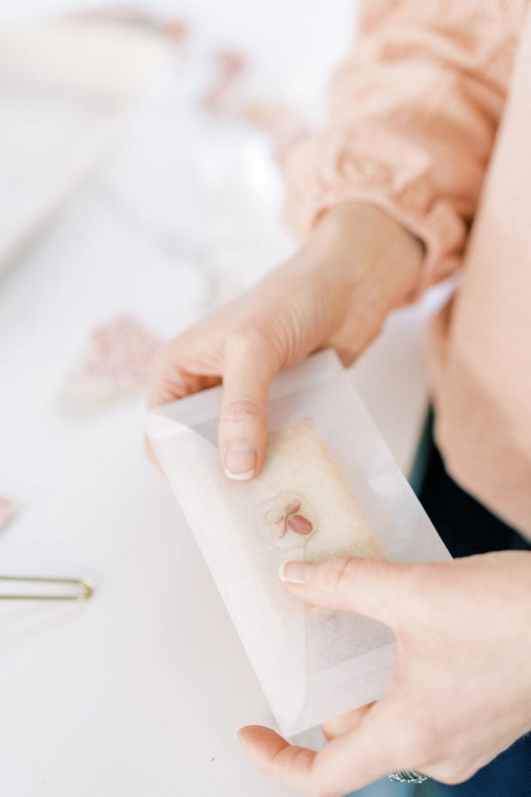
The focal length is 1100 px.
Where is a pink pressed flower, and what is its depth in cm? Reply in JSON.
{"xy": [289, 520], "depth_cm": 43.8}
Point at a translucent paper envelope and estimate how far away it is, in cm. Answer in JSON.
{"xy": [297, 523], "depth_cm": 43.7}
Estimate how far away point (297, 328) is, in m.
0.501
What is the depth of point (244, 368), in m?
0.468
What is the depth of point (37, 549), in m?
0.509
